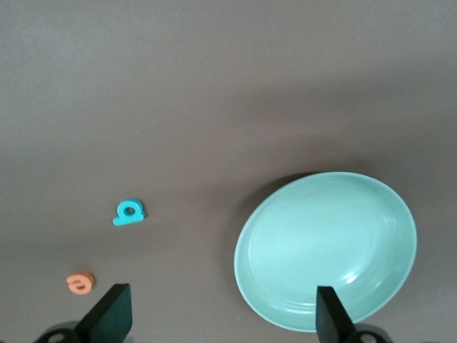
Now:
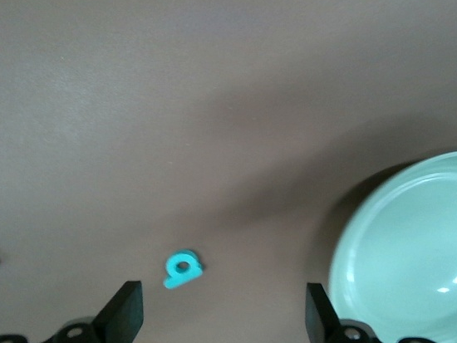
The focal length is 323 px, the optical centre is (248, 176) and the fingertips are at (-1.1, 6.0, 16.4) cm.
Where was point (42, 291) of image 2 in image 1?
[16, 206]
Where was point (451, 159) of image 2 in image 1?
[344, 177]
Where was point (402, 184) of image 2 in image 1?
[305, 187]
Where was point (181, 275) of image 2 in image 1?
[127, 217]
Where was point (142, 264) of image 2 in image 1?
[99, 202]
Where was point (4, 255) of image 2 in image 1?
out of view
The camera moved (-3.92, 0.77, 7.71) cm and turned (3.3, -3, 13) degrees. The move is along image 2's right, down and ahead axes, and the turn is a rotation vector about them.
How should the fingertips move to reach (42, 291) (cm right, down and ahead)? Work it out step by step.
Match in image 1: (16, 206)
Lens distortion: small
Without the rotation = (16, 206) rotated by (-3.3, 3, -13) degrees = (52, 272)
Shift in y = 272 - 291 = -19 px
Pixels from centre = 272 - 176 = 96 px
Depth = (focal length * move down - pixels from centre * move ahead) / shift = (323 * 0.77 - 96 * 7.71) / (-19) = (248.71 - 740.16) / (-19) = -491.45 / (-19) = 25.9 cm
Right of the camera ~ -16.7 cm
Down from the camera ~ 9.4 cm
Offset = (right, down, depth) - fingertips = (-16.7, 9.4, 25.9) - (-1.1, 6.0, 16.4) = (-15.6, 3.4, 9.5) cm
Is that point where the fingertips would close? no
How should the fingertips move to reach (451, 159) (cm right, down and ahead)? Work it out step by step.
Match in image 1: (344, 177)
Lens distortion: small
Without the rotation = (344, 177) rotated by (-3.3, 3, -13) degrees = (362, 172)
Shift in x = 362 - 451 = -89 px
Pixels from centre = 362 - 248 = 114 px
Depth = (focal length * move right - pixels from centre * move ahead) / shift = (323 * (-3.92) - 114 * 7.71) / (-89) = (-1266.16 - 878.94) / (-89) = -2145.1 / (-89) = 24.1 cm
Right of the camera ~ 15.4 cm
Down from the camera ~ -1.3 cm
Offset = (right, down, depth) - fingertips = (15.4, -1.3, 24.1) - (-1.1, 6.0, 16.4) = (16.5, -7.3, 7.7) cm
Is that point where the fingertips would close? no
